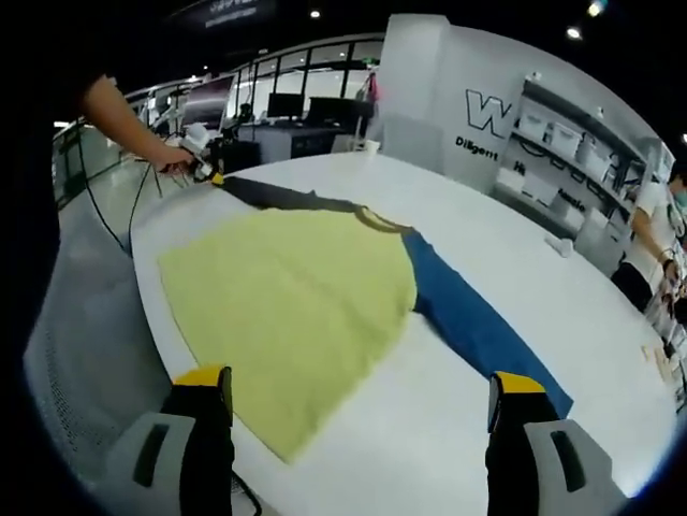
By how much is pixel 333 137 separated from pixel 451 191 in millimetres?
2014

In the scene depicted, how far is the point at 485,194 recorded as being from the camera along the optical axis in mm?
2208

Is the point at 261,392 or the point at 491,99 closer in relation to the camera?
the point at 261,392

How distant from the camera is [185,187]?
20.67 inches

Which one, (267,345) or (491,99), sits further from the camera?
(491,99)

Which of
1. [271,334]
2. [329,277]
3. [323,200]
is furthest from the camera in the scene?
[323,200]

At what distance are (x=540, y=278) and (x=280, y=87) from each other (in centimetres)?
553.4

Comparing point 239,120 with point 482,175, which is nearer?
point 482,175

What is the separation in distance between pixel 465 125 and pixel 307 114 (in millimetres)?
2129

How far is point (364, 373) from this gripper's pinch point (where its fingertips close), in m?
0.102

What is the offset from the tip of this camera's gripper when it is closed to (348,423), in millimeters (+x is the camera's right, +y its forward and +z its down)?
(-18, 46, 85)

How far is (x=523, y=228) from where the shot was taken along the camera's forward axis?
2.225 ft

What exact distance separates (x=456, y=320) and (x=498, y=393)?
8.86 inches

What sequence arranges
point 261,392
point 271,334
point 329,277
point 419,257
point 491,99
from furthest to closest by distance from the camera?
point 491,99 → point 419,257 → point 329,277 → point 271,334 → point 261,392

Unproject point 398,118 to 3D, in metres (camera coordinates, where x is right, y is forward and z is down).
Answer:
(0.260, 1.138, -0.908)

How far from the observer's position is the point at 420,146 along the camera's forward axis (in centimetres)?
122.6

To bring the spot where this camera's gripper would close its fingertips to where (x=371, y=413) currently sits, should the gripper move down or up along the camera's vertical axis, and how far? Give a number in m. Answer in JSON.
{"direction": "down", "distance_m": 0.080}

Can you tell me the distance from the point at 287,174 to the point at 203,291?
0.513m

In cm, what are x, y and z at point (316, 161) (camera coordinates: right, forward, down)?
(-15.4, 81.2, -42.1)

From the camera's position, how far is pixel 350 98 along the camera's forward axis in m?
3.023

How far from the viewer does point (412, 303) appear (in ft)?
0.961

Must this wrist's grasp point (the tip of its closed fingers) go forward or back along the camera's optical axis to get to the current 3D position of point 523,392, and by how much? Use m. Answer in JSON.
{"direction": "back", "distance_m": 0.060}

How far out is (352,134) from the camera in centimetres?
242.2

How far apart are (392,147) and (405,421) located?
1.319 meters

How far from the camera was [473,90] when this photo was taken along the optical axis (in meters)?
1.694

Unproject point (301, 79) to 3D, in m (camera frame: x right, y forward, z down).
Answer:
(-1.094, 3.283, -3.825)

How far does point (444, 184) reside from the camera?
0.862m
